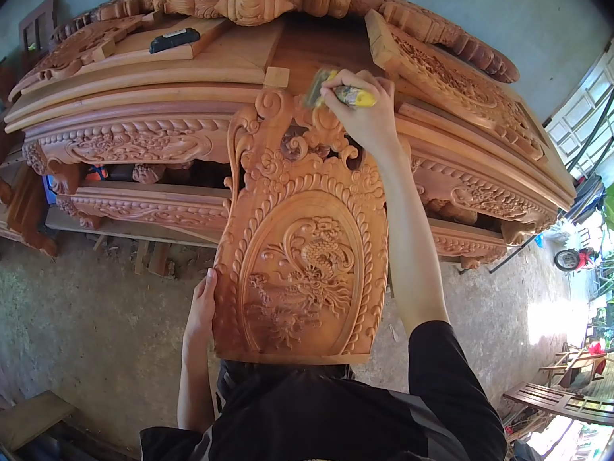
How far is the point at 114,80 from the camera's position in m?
0.35

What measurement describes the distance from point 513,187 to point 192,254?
1.85 meters

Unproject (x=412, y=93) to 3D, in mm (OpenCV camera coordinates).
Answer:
(228, -295, 429)

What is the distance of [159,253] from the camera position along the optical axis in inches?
53.33

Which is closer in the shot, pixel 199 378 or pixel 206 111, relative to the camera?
pixel 199 378

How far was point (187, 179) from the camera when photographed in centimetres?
90.8

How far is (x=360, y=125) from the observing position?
0.30m

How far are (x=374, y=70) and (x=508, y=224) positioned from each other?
1025mm

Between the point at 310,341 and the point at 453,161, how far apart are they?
23.30 inches

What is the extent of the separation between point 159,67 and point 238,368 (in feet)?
2.23

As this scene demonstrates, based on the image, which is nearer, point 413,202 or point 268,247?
point 413,202

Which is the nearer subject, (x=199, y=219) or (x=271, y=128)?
(x=271, y=128)

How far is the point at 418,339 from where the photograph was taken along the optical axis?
310mm

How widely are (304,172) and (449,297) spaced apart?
205.9 cm

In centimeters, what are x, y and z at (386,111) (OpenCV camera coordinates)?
(10.9, -16.2, 29.2)

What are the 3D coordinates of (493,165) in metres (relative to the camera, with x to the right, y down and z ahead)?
(0.557, -0.196, 0.549)

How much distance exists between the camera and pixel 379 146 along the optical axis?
307 mm

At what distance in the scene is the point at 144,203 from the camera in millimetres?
803

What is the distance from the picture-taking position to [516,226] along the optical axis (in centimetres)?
86.7

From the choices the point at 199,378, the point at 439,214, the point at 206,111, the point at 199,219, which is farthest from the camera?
the point at 439,214

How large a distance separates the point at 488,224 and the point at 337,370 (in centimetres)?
135.8

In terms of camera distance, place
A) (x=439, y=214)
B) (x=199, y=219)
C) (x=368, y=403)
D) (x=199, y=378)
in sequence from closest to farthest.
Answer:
(x=368, y=403), (x=199, y=378), (x=199, y=219), (x=439, y=214)

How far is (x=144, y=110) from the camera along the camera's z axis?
42.5cm
